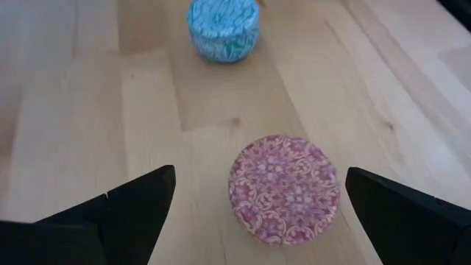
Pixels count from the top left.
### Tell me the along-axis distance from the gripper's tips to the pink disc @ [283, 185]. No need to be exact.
18mm.

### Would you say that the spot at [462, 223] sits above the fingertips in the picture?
No.

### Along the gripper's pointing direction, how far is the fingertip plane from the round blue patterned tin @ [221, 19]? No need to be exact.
120mm.

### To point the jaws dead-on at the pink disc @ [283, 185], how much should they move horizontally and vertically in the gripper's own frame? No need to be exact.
15mm to the right / 16mm down.

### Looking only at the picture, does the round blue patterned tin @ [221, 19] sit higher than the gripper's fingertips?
Yes.

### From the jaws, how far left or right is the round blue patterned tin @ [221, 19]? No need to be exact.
24mm to the left.

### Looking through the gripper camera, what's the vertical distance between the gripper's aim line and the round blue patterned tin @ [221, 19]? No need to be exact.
78mm up.

